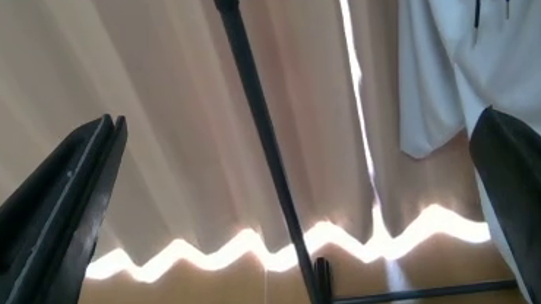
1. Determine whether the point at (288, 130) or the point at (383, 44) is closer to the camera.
point at (383, 44)
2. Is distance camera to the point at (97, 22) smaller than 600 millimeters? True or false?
False
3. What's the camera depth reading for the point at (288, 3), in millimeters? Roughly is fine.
780
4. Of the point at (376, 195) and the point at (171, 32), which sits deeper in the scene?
point at (376, 195)
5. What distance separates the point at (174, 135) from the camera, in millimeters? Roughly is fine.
969
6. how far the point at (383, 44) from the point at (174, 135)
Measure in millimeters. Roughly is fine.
450
